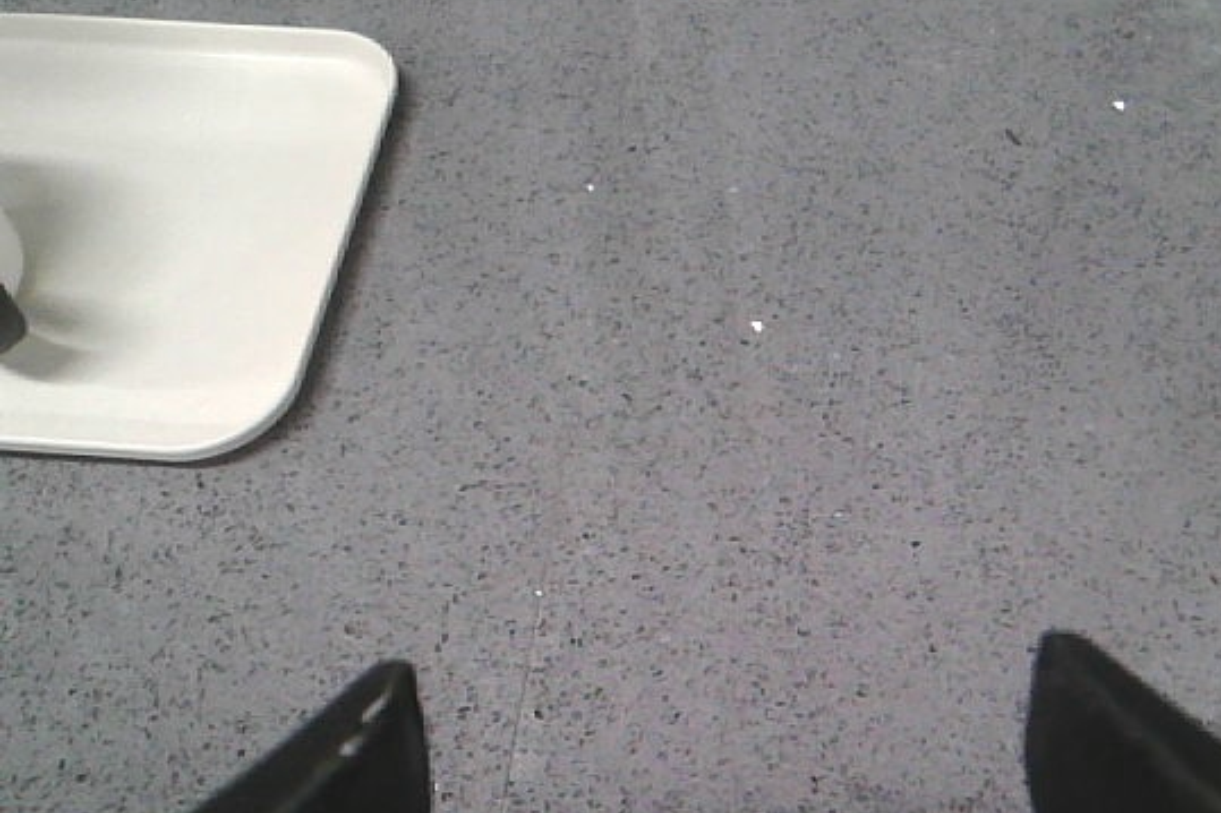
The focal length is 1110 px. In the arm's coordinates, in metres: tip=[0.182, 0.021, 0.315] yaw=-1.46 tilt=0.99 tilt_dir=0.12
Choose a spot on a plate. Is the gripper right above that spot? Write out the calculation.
Plate: pixel (189, 159)
Where the gripper would land: below the picture
Gap right in the picture ≈ -0.223 m
Gap up in the picture ≈ 0.317 m
Picture right, in the arm's axes = (cos(yaw), sin(yaw)) = (cos(-1.46), sin(-1.46)) = (0.111, -0.994)
Picture up, in the arm's axes = (-sin(yaw), cos(yaw)) = (0.994, 0.111)
Move = gap right * picture right + gap up * picture up = -0.223 * (0.111, -0.994) + 0.317 * (0.994, 0.111) = (0.290, 0.257) m
Target = tip + move = (0.182, 0.021) + (0.290, 0.257) = (0.472, 0.278) m
Distance to move = sqrt(0.290^2 + 0.257^2) = 0.387 m
Lined up (within 0.02 m)? 0.387 >= 0.02, so no
